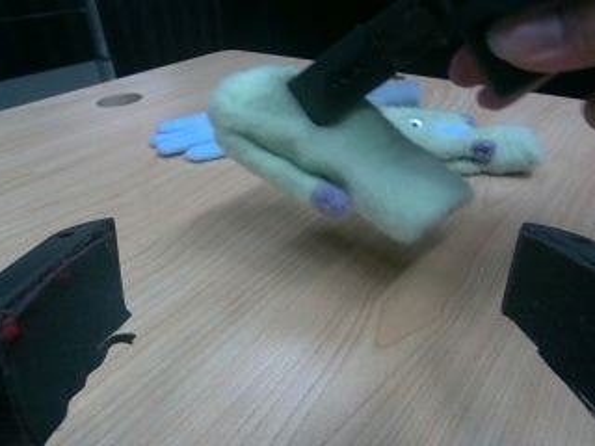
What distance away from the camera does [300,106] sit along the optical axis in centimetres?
17.6

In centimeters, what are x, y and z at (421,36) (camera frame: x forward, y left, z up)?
(12.9, -3.9, 5.9)

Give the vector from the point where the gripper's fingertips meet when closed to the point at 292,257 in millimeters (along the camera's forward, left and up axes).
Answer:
(95, 6, -10)

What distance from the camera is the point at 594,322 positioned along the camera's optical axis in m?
0.071

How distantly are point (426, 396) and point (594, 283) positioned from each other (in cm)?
9.0

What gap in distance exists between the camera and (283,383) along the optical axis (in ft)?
0.486

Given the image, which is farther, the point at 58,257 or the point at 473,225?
the point at 473,225

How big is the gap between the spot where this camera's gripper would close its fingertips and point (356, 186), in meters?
0.070

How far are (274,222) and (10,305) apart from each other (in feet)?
0.590

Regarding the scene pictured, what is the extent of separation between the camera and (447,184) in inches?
7.14

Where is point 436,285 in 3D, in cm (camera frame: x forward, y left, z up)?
(19.1, -6.4, -2.9)

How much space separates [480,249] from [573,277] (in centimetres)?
14.6

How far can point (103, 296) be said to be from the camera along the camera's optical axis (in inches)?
3.17

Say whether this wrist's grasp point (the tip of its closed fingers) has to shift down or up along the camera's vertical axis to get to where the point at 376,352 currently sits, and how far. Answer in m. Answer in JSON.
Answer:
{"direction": "down", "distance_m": 0.043}

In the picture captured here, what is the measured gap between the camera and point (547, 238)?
0.081 meters

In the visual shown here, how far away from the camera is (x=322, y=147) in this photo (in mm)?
175

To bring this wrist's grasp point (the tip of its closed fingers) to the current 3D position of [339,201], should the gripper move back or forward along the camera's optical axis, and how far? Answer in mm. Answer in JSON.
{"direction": "forward", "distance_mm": 63}

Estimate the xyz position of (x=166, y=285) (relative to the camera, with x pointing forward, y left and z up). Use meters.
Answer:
(0.192, 0.063, -0.030)

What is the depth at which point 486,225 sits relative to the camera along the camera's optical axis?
0.756 feet

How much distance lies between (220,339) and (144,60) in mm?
1669

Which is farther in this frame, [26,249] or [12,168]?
[12,168]

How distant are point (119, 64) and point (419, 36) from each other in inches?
69.08

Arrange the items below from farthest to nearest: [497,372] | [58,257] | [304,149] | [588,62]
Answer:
[304,149] → [497,372] → [588,62] → [58,257]

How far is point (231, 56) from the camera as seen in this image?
607mm

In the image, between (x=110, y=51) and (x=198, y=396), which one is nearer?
(x=198, y=396)

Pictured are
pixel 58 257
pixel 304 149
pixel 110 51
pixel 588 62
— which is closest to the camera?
pixel 58 257

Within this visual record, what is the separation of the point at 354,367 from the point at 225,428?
0.170ft
